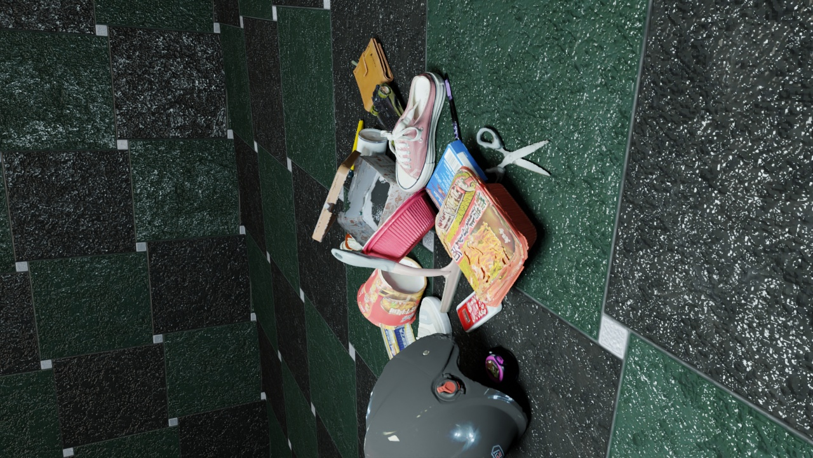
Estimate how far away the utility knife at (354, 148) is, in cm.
136.7
